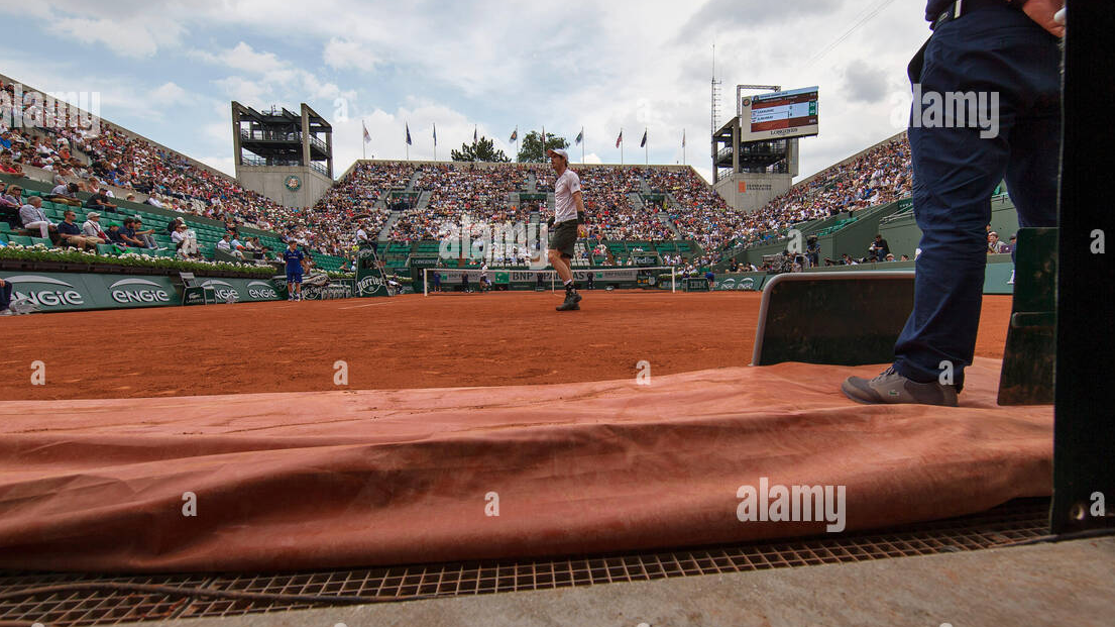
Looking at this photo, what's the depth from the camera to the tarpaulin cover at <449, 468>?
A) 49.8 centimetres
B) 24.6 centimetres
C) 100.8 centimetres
C
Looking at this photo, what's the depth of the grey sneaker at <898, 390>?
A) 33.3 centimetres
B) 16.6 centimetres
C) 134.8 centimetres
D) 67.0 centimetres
C
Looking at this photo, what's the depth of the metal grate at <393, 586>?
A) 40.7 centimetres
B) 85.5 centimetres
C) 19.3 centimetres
B
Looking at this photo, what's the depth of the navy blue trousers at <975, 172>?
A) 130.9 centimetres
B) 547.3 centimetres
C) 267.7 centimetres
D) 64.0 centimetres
A
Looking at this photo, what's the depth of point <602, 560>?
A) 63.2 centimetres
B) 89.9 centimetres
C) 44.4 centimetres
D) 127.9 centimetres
B
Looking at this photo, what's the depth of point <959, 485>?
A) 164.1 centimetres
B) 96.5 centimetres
B
